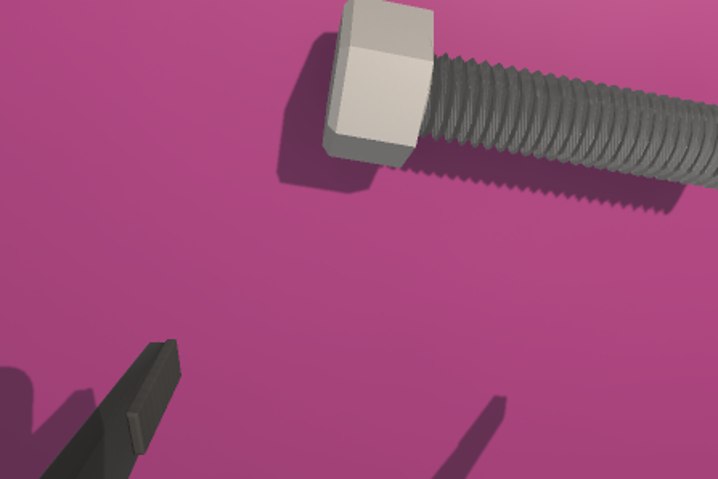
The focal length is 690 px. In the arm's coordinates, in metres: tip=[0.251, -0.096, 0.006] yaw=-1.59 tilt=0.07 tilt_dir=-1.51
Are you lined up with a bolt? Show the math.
Bolt: pixel (518, 110)
Going straight down, the gripper lands at: (440, 193)
Offset right in the picture ≈ 0.012 m
Offset up in the picture ≈ 0.026 m
Picture right, in the arm's axes = (cos(yaw), sin(yaw)) = (cos(-1.59), sin(-1.59)) = (-0.019, -1.000)
Picture up, in the arm's axes = (-sin(yaw), cos(yaw)) = (1.000, -0.019)
Move = offset right × picture right + offset up × picture up = 0.012 × (-0.019, -1.000) + 0.026 × (1.000, -0.019) = (0.026, -0.012) m
Target = tip + move = (0.251, -0.096) + (0.026, -0.012) = (0.277, -0.108) m
Distance to move = √(0.026² + (-0.012)²) = 0.029 m
Lined up (within 0.02 m)? 0.029 ≥ 0.02, so no
